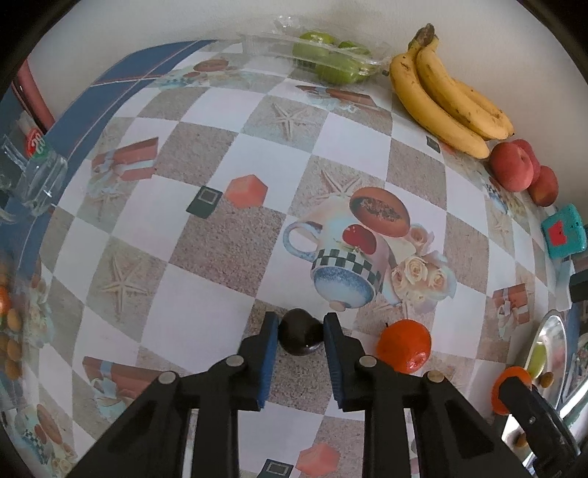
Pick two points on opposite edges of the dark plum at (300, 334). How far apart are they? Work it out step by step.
Physical size ~ 2.8 cm
Edge pixels: (300, 308), (300, 356)
Size in pixels = 356 - 308 = 48 px
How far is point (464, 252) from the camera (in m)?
0.170
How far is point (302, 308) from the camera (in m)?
0.133
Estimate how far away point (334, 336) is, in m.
0.100
